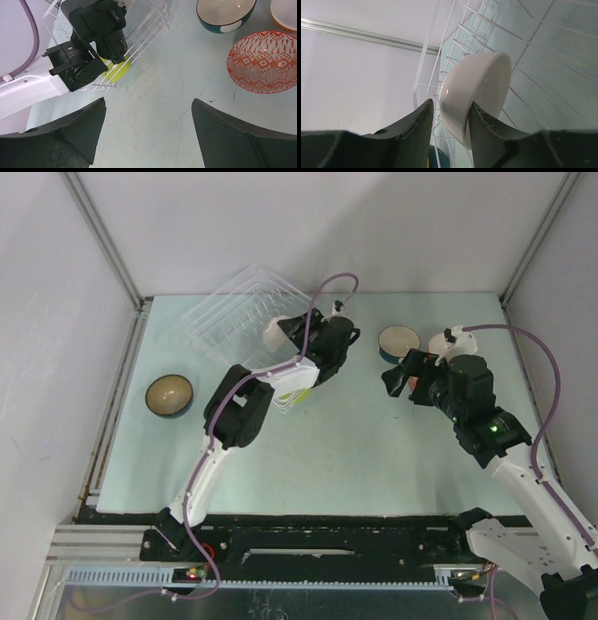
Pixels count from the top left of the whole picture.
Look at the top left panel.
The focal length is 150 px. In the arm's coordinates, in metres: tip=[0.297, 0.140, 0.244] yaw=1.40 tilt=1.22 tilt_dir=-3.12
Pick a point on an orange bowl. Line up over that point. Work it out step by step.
Orange bowl: pixel (285, 14)
Going straight down, the gripper lands at: (195, 115)
Gap right in the picture ≈ 0.195 m
Gap up in the picture ≈ 0.189 m
Picture right, in the arm's axes = (cos(yaw), sin(yaw)) = (cos(1.40), sin(1.40)) = (0.170, 0.985)
Picture up, in the arm's axes = (-sin(yaw), cos(yaw)) = (-0.985, 0.170)
Move = gap right · picture right + gap up · picture up = 0.195 · (0.170, 0.985) + 0.189 · (-0.985, 0.170) = (-0.153, 0.224) m
Goal = tip + move = (0.297, 0.140) + (-0.153, 0.224) = (0.144, 0.364) m
Length of the move = √((-0.153)² + 0.224²) = 0.271 m
Lined up before the move (within 0.02 m)? 0.271 ≥ 0.02, so no
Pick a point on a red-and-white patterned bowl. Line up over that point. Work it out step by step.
Red-and-white patterned bowl: pixel (262, 63)
Going straight down, the gripper lands at: (195, 115)
Gap right in the picture ≈ 0.143 m
Gap up in the picture ≈ 0.098 m
Picture right, in the arm's axes = (cos(yaw), sin(yaw)) = (cos(1.40), sin(1.40)) = (0.170, 0.985)
Picture up, in the arm's axes = (-sin(yaw), cos(yaw)) = (-0.985, 0.170)
Move = gap right · picture right + gap up · picture up = 0.143 · (0.170, 0.985) + 0.098 · (-0.985, 0.170) = (-0.072, 0.158) m
Goal = tip + move = (0.297, 0.140) + (-0.072, 0.158) = (0.225, 0.298) m
Length of the move = √((-0.072)² + 0.158²) = 0.174 m
Lined up before the move (within 0.02 m)? 0.174 ≥ 0.02, so no
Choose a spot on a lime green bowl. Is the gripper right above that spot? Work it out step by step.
Lime green bowl: pixel (119, 68)
Going straight down, the gripper lands at: (195, 115)
Gap right in the picture ≈ -0.184 m
Gap up in the picture ≈ 0.131 m
Picture right, in the arm's axes = (cos(yaw), sin(yaw)) = (cos(1.40), sin(1.40)) = (0.170, 0.985)
Picture up, in the arm's axes = (-sin(yaw), cos(yaw)) = (-0.985, 0.170)
Move = gap right · picture right + gap up · picture up = -0.184 · (0.170, 0.985) + 0.131 · (-0.985, 0.170) = (-0.160, -0.159) m
Goal = tip + move = (0.297, 0.140) + (-0.160, -0.159) = (0.137, -0.019) m
Length of the move = √((-0.160)² + (-0.159)²) = 0.226 m
Lined up (within 0.02 m)? 0.226 ≥ 0.02, so no
